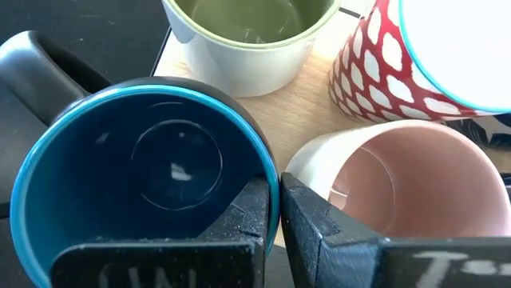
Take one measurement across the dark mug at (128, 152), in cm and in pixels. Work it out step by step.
Actual size ~ 7.8 cm
Edges: (25, 160), (266, 143)
Size in pixels = sqrt((266 - 25)**2 + (160 - 143)**2) = 242 px
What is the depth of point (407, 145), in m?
0.16
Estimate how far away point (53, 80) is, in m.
0.10
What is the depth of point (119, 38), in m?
0.24
